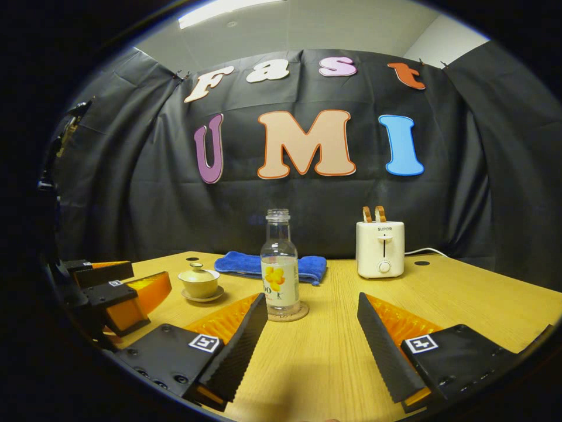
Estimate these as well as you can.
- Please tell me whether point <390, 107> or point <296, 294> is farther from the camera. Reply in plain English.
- That's point <390, 107>.
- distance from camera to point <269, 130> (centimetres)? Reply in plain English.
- Maybe 74.6 cm.
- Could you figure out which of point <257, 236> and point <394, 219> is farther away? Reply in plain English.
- Looks like point <257, 236>.
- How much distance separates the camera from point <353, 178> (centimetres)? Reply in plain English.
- The camera is 66.6 cm from point <353, 178>.
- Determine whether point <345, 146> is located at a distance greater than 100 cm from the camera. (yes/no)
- No.
